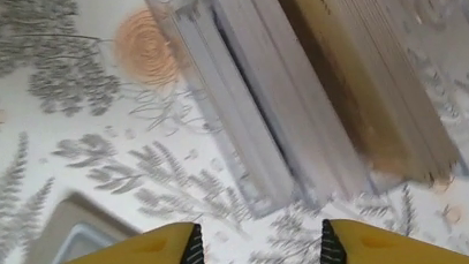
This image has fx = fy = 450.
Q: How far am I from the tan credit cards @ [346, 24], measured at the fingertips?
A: Something like 6.6 cm.
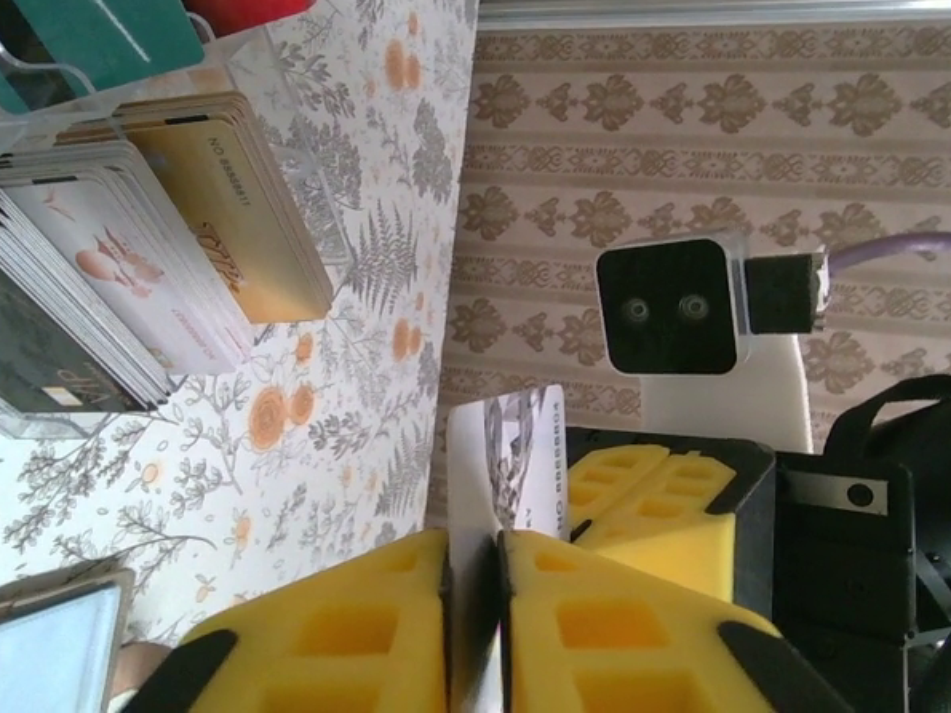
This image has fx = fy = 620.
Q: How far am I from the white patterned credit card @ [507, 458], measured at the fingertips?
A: Something like 1.6 cm.
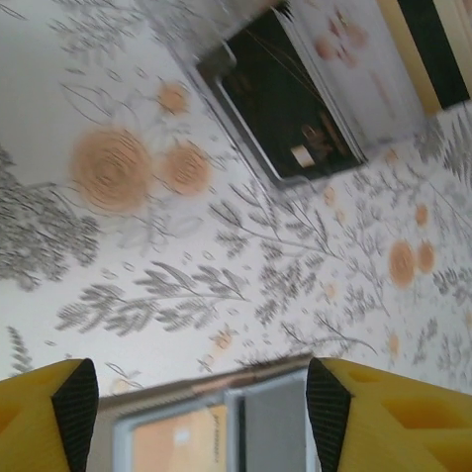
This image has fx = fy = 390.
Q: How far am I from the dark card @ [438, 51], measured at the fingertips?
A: Something like 19.2 cm.
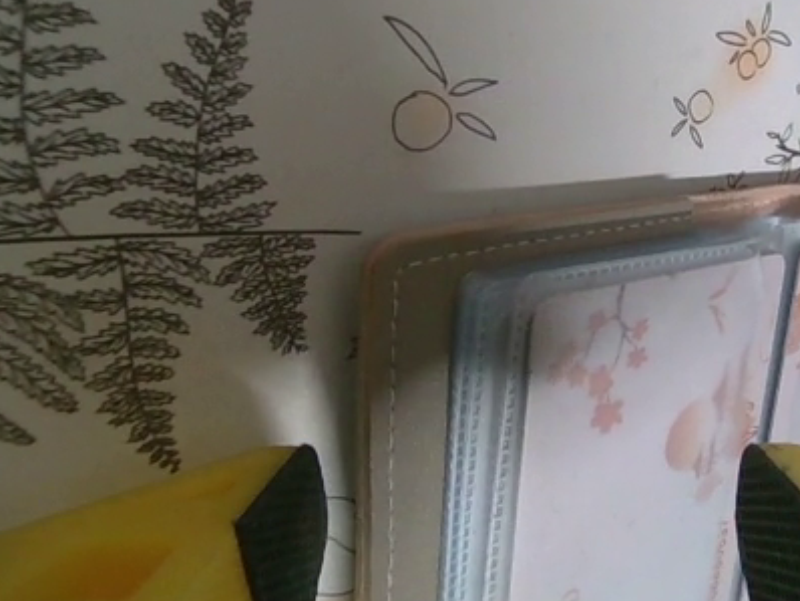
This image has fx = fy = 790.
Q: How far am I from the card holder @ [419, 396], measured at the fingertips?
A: Something like 1.8 cm.
